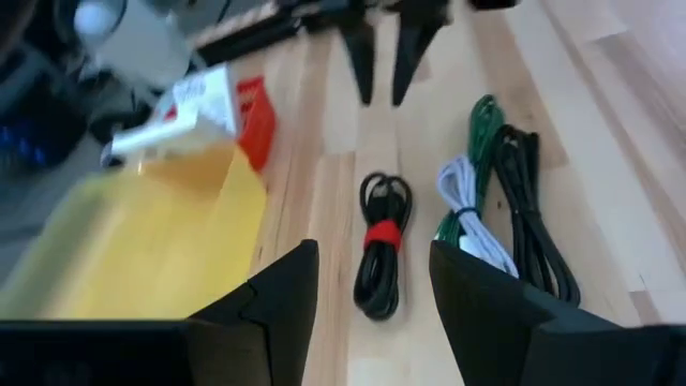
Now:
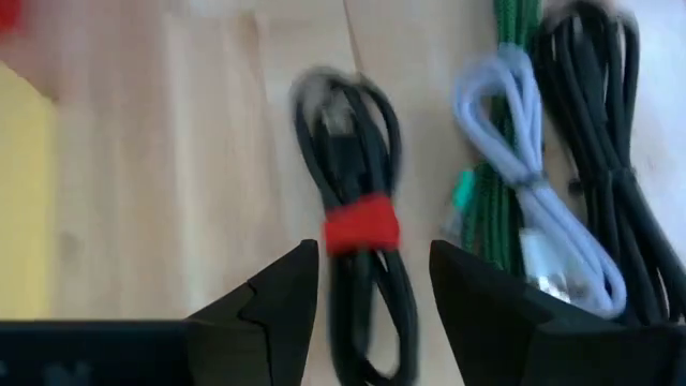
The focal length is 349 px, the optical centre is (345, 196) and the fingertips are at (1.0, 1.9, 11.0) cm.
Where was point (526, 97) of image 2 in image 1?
[464, 172]
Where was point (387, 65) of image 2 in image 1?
[414, 171]
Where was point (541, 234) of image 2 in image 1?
[466, 236]
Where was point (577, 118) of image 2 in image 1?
[504, 184]
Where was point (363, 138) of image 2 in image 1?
[388, 197]
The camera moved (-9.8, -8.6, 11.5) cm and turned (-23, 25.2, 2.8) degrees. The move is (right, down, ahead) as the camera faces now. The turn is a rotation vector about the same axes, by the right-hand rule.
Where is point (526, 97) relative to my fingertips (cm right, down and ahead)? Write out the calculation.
In image 1: (464, 172)
Lens distortion: small
Without the rotation = (464, 172) rotated by (23, -25.2, -2.8) degrees = (303, 19)
Disparity in x = 303 − 526 = -223 px
Pixels from centre = 303 − 345 = -42 px
Depth = (focal length × move right − pixels from centre × move ahead) / disparity = (349 × (-9.8) − (-42) × 11.5) / (-223) = (-3420.2 − (-483)) / (-223) = -2937.2 / (-223) = 13.2 cm
Right of the camera = (x − centre x) × depth / focal length = (526 − 345) × 13.2 / 349 = 6.8 cm
Down from the camera = (y − centre y) × depth / focal length = (97 − 196) × 13.2 / 349 = -3.7 cm
Offset = (right, down, depth) − fingertips = (6.8, -3.7, 13.2) − (1.0, 1.9, 11.0) = (5.8, -5.6, 2.2) cm
If I closed now, would that point be between the fingertips? no
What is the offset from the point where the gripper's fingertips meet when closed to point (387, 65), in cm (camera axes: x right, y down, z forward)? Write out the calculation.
In image 1: (414, 171)
Lens distortion: small
Without the rotation = (414, 171) rotated by (23, -25.2, -2.8) degrees = (249, 14)
Disparity in x = 249 − 387 = -138 px
Pixels from centre = 249 − 345 = -96 px
Depth = (focal length × move right − pixels from centre × move ahead) / disparity = (349 × (-9.8) − (-96) × 11.5) / (-138) = (-3420.2 − (-1104)) / (-138) = -2316.2 / (-138) = 16.8 cm
Right of the camera = (x − centre x) × depth / focal length = (387 − 345) × 16.8 / 349 = 2.0 cm
Down from the camera = (y − centre y) × depth / focal length = (65 − 196) × 16.8 / 349 = -6.3 cm
Offset = (right, down, depth) − fingertips = (2.0, -6.3, 16.8) − (1.0, 1.9, 11.0) = (1.0, -8.2, 5.8) cm
If I closed now, would that point be between the fingertips? no
